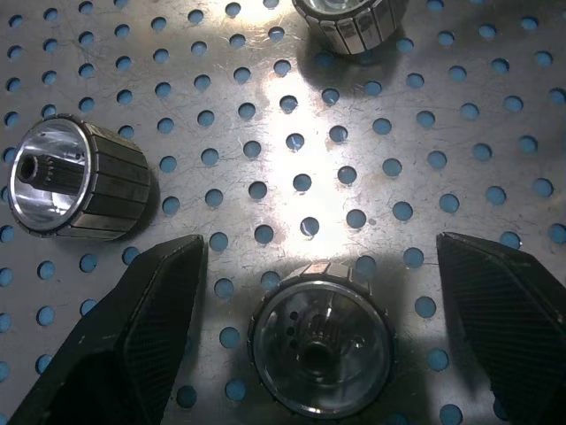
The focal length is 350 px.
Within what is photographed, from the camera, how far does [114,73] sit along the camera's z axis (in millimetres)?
127

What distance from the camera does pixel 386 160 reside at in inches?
4.31

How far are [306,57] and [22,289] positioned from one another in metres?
0.123

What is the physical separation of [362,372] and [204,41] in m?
0.120

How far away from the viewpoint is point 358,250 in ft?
0.343

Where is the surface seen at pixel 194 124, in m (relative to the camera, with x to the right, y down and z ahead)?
(-0.031, -0.031, 0.119)

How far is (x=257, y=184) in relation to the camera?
0.112 meters

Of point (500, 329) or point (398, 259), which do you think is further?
point (398, 259)

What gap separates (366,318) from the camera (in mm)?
83

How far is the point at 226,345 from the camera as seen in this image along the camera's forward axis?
10.2cm

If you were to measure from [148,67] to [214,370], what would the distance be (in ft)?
0.350

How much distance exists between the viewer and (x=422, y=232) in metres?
0.104

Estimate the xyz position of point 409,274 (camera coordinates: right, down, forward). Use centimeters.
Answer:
(3.7, 1.7, 10.2)

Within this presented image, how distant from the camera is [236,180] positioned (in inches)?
4.45

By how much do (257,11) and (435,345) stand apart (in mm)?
127

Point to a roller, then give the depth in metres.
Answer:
(320, 340), 0.082 metres
